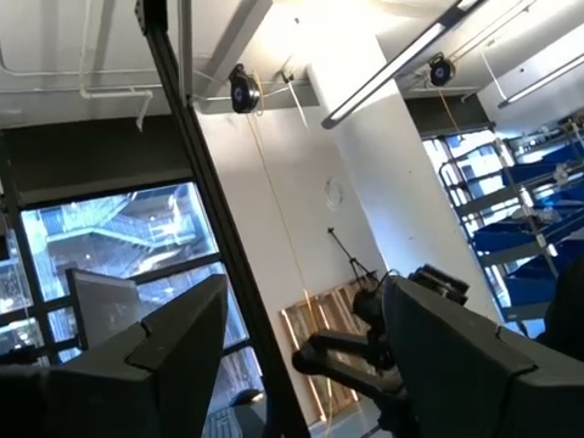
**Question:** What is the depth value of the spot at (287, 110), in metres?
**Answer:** Roughly 3.903m.

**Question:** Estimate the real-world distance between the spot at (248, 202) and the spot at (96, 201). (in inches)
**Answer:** Roughly 51.6in.

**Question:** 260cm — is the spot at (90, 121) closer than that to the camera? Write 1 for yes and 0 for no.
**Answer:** 0

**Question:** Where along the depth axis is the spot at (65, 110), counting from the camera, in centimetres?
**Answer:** Roughly 301.8cm.

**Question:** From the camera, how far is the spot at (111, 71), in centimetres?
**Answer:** Roughly 281.4cm.

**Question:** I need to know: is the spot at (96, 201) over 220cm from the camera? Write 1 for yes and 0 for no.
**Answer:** 1

